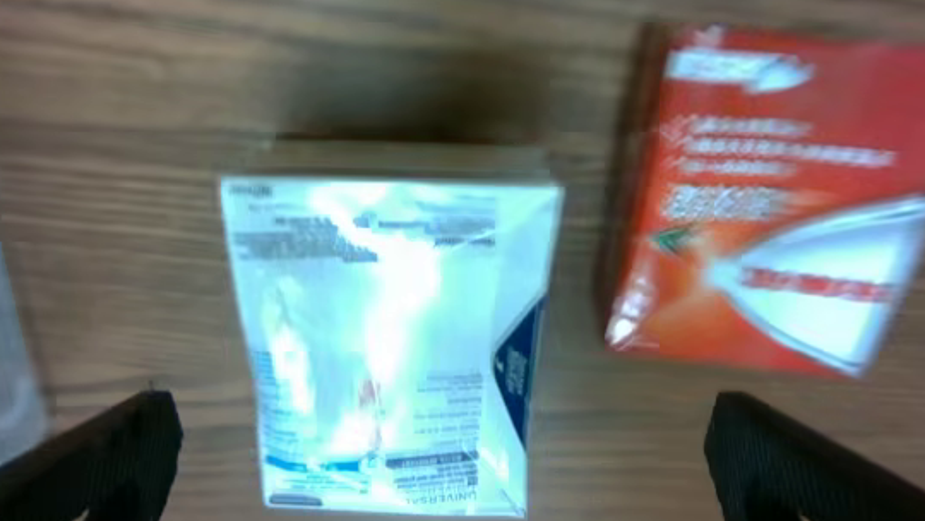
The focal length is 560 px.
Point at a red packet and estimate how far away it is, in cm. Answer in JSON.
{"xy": [811, 132], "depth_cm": 12.6}
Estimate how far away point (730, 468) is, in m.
0.09
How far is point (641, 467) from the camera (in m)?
0.21
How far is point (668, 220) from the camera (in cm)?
13.5
